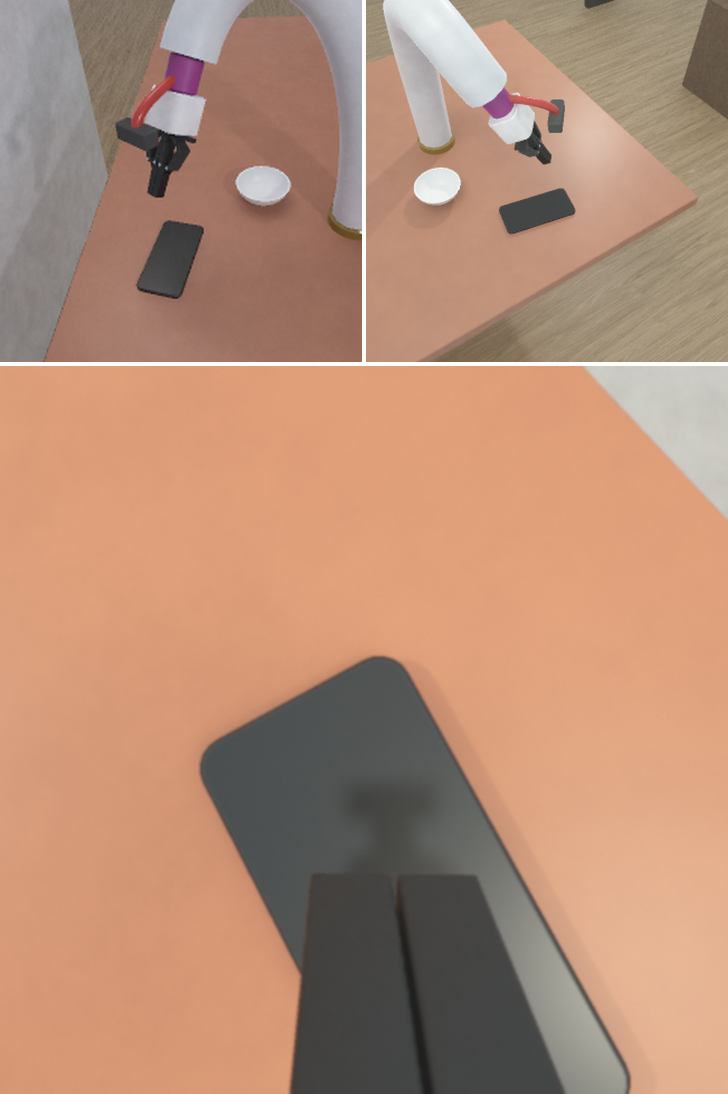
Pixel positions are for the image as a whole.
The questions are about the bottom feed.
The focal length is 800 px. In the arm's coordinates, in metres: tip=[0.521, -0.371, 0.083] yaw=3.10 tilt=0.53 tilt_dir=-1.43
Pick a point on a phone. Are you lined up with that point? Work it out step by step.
Phone: at (392, 813)
Going straight down, the gripper lands at: (390, 851)
Offset right in the image ≈ 0.001 m
Offset up in the image ≈ 0.012 m
Image right, in the arm's axes = (cos(yaw), sin(yaw)) = (cos(3.10), sin(3.10)) = (-0.999, 0.042)
Image up, in the arm's axes = (-sin(yaw), cos(yaw)) = (-0.042, -0.999)
Move = offset right × image right + offset up × image up = 0.001 × (-0.999, 0.042) + 0.012 × (-0.042, -0.999) = (-0.002, -0.012) m
Goal = tip + move = (0.521, -0.371) + (-0.002, -0.012) = (0.519, -0.383) m
Distance to move = √((-0.002)² + (-0.012)²) = 0.012 m
Lined up (within 0.02 m)? 0.012 < 0.02, so yes
